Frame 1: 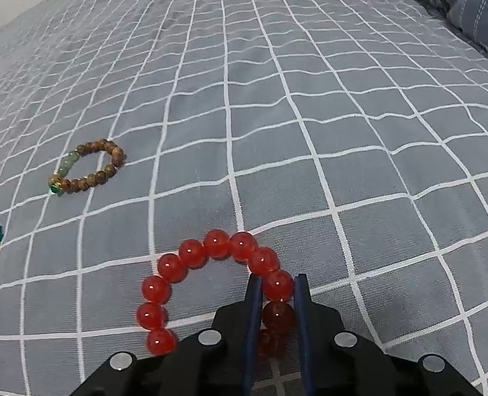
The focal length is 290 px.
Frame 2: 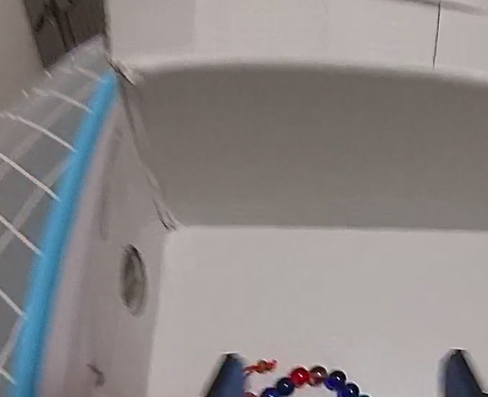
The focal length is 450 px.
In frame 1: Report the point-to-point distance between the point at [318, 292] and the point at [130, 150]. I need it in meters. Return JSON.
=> {"answer_m": 0.156}
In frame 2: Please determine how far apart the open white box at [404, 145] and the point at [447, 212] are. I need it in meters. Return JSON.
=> {"answer_m": 0.068}
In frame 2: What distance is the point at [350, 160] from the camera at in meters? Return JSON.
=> {"answer_m": 0.219}
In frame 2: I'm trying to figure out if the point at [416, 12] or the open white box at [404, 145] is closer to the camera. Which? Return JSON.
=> {"answer": "open white box at [404, 145]"}
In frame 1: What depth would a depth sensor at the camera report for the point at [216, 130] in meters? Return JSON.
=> {"answer_m": 0.192}
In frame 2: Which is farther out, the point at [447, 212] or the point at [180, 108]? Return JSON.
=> {"answer": "point at [447, 212]"}
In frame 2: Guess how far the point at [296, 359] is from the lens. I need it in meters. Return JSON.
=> {"answer_m": 0.219}
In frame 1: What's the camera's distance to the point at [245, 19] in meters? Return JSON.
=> {"answer_m": 0.341}
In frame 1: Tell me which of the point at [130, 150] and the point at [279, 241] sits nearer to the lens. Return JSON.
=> {"answer": "point at [279, 241]"}
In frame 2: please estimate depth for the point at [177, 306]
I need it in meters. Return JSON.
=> {"answer_m": 0.242}
